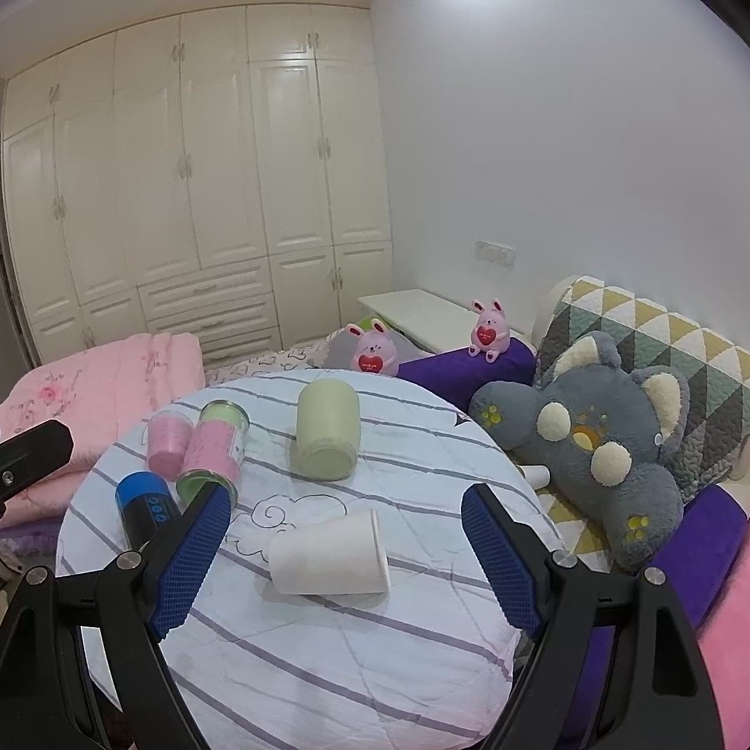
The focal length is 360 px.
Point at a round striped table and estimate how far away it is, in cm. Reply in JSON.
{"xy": [327, 680], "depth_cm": 19.2}
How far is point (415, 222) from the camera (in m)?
1.80
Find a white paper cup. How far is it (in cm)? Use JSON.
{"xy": [329, 555], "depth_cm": 23.8}
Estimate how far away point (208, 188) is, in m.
1.61
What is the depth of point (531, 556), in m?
0.07
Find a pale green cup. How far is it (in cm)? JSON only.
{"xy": [325, 430], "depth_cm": 36.7}
